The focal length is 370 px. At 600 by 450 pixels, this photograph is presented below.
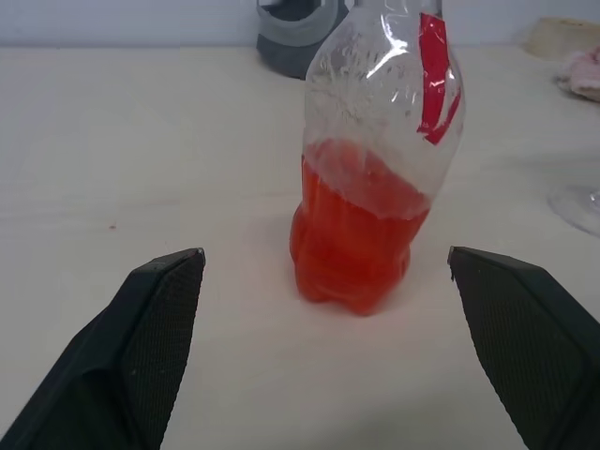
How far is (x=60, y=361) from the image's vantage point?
0.196 ft

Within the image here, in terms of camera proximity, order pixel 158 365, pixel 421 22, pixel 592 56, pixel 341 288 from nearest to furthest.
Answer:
pixel 158 365
pixel 421 22
pixel 341 288
pixel 592 56

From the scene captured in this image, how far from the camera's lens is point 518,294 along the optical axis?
7.3 centimetres

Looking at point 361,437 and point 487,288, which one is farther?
point 361,437

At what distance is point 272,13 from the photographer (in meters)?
0.481

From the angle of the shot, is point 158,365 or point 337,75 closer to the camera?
point 158,365

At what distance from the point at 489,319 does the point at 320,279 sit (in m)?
0.098

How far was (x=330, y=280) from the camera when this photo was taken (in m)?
0.173

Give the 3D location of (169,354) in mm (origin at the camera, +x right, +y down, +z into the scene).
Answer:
(-27, 26, 75)

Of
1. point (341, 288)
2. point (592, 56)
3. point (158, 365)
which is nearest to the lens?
point (158, 365)

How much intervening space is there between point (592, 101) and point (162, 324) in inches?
24.98

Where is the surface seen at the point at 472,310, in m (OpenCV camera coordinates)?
(0.043, 0.021, 0.092)

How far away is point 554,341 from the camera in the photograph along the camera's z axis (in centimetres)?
6.4

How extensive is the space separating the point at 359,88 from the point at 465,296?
0.075 m

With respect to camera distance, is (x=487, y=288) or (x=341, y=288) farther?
(x=341, y=288)

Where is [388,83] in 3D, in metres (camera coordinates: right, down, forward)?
(0.029, -0.047, 0.120)

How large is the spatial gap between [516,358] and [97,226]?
0.237 metres

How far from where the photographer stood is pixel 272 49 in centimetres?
46.7

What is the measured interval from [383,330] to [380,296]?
0.066 feet

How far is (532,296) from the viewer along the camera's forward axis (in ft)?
0.228

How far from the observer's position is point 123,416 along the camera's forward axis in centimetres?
6.1

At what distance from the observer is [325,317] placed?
19.1cm

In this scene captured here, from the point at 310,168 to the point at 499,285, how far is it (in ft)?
0.309
